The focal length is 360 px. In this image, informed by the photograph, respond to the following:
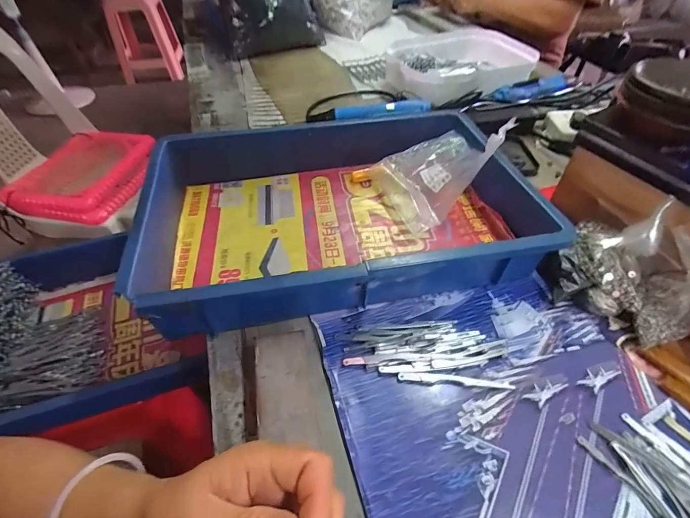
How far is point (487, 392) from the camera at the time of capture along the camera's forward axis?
32.6cm

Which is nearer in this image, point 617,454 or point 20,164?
point 617,454

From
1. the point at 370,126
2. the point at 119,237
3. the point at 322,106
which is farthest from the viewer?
the point at 322,106

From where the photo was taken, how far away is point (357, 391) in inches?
12.74

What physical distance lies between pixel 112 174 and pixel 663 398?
1.168 m

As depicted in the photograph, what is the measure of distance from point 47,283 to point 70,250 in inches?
2.80

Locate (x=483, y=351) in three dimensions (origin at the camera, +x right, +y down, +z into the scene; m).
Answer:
(0.133, 0.089, 0.348)

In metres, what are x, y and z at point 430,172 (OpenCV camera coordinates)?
(0.119, -0.120, 0.505)

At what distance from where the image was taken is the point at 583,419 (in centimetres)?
31.0

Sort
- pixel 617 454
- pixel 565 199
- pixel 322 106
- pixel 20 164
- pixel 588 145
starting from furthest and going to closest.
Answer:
pixel 20 164, pixel 322 106, pixel 565 199, pixel 588 145, pixel 617 454

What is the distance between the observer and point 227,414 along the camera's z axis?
0.310 m

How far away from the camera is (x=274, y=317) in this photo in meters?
0.354

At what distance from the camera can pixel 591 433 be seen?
30.2cm

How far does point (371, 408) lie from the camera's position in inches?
12.37

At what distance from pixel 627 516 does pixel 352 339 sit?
9.57 inches

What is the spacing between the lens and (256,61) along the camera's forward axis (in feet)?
3.205

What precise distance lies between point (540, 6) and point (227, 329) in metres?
1.212

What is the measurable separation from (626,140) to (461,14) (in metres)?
0.880

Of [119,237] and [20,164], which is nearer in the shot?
[119,237]

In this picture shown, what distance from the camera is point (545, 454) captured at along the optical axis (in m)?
0.292

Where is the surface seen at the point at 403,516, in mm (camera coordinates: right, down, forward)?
(42, 186, 260)

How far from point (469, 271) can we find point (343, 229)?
0.168 m

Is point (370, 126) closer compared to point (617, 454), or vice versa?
point (617, 454)
